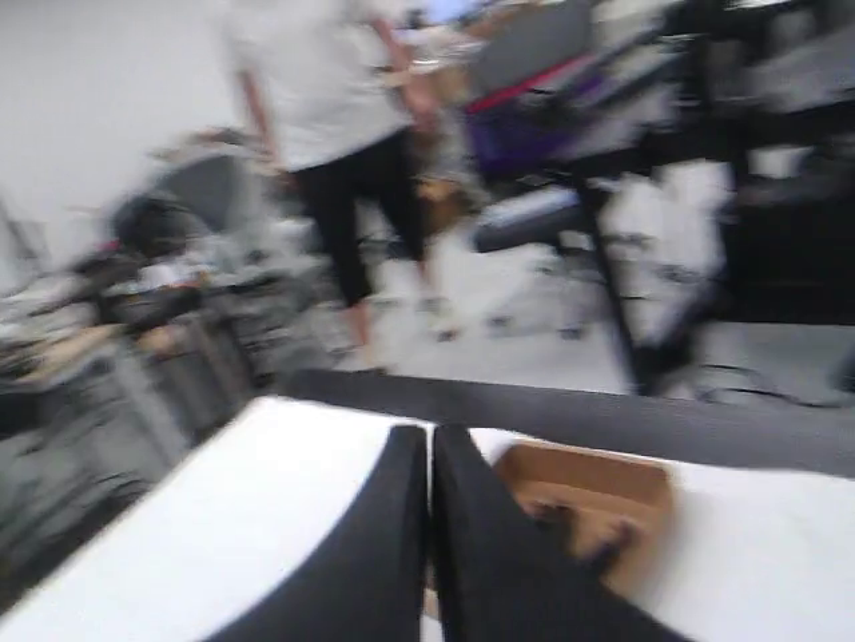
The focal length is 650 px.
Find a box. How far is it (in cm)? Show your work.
Position in the image: (609, 488)
Edge pixels: (542, 444), (656, 545)
Span in the image = √((656 - 542)² + (545 - 444)²) = 152 px
True span ≈ 12.3 cm
Distance = focal length × true span / span in the image = 650 × 12.3 / 152 = 52.6 cm
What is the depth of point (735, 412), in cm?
54.8
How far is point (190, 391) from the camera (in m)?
2.633
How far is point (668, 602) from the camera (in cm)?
42.7
